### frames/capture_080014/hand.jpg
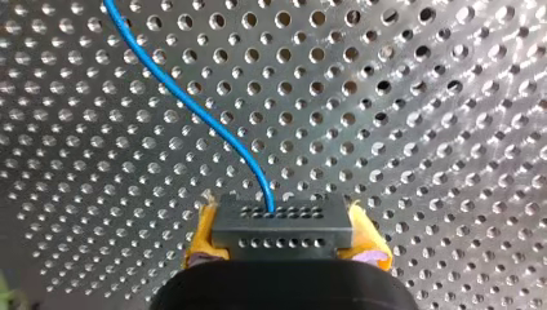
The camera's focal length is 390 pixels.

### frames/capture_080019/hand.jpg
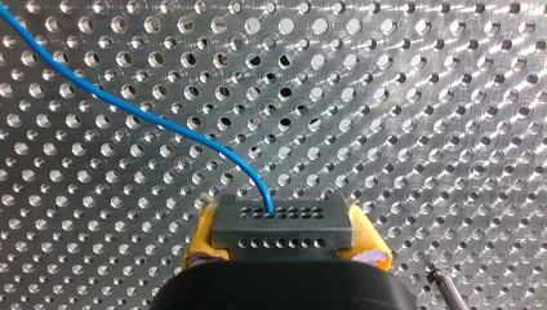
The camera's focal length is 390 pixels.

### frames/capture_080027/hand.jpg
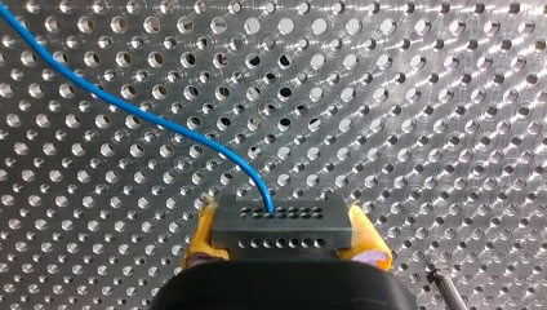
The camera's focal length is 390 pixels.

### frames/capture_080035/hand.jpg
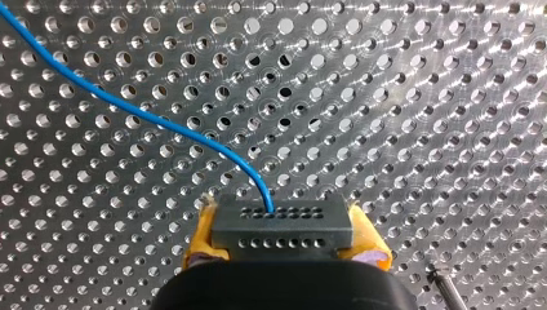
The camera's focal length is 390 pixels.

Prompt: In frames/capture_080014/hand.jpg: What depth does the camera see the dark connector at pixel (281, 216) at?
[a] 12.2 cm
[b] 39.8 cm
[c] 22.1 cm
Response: [a] 12.2 cm

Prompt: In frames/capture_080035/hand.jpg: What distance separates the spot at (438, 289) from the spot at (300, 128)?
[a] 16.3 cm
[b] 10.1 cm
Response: [a] 16.3 cm

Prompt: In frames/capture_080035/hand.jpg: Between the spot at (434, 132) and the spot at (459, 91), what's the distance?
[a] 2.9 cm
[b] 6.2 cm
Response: [a] 2.9 cm

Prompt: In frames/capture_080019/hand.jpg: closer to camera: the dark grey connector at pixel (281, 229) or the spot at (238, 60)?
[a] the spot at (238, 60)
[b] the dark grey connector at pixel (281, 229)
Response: [b] the dark grey connector at pixel (281, 229)

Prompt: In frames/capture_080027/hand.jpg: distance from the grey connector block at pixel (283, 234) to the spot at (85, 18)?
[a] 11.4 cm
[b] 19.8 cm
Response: [b] 19.8 cm

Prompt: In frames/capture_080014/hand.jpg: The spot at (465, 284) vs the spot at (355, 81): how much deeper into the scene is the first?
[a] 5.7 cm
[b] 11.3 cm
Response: [a] 5.7 cm

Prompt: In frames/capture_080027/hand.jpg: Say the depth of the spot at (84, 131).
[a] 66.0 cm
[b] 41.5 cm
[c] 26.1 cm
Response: [c] 26.1 cm

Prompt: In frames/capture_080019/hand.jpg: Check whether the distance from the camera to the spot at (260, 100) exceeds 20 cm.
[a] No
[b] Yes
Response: [b] Yes

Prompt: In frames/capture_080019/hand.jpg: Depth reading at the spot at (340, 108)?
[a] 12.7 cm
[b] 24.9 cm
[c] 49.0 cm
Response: [b] 24.9 cm

